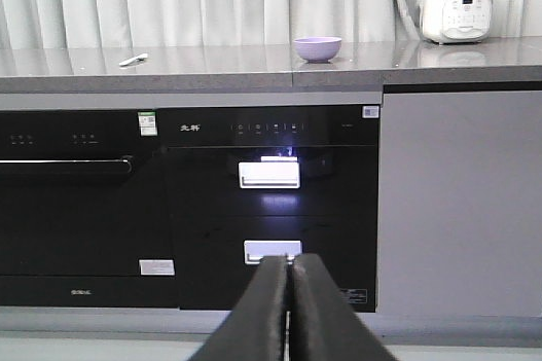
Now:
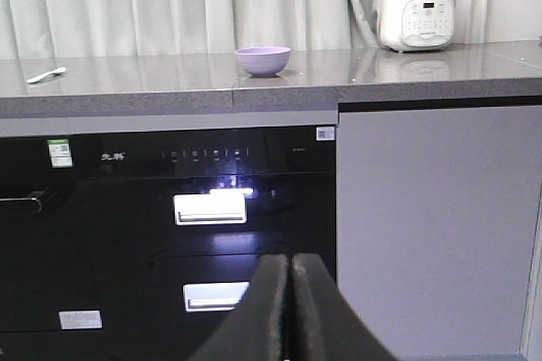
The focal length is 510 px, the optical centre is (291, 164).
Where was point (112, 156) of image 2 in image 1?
[189, 128]
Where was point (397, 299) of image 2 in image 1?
[431, 263]
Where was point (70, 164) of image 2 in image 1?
[155, 133]
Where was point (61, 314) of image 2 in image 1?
[141, 261]
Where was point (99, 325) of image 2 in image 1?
[172, 273]
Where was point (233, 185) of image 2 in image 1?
[290, 155]
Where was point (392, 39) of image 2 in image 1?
[433, 32]
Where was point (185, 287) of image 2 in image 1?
[245, 242]
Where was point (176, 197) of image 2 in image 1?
[241, 164]
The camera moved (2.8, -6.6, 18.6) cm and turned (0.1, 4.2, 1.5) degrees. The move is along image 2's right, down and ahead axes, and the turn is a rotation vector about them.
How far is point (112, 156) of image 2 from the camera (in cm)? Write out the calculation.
Match in image 1: (189, 128)
Lens distortion: small
Corrected for the turn = (189, 128) rotated by (-0.1, -4.2, -1.5) degrees = (149, 131)
Parallax in x = 149 - 112 = 37 px
Pixels from centre = 149 - 291 = -142 px
Depth = (focal length * move right - pixels from centre * move ahead) / parallax = (510 * 2.8 - (-142) * 18.6) / 37 = (1428 - (-2641.2)) / 37 = 4069.2 / 37 = 110.0 cm
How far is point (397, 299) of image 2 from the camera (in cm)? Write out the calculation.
Match in image 1: (431, 263)
Lens distortion: small
Corrected for the turn = (431, 263) rotated by (-0.1, -4.2, -1.5) degrees = (394, 259)
Parallax in y = 259 - 299 = -40 px
Pixels from centre = 259 - 164 = 95 px
Depth = (focal length * move down - pixels from centre * move ahead) / parallax = (510 * (-6.6) - 95 * 18.6) / (-40) = (-3366 - 1767) / (-40) = -5133 / (-40) = 128.3 cm
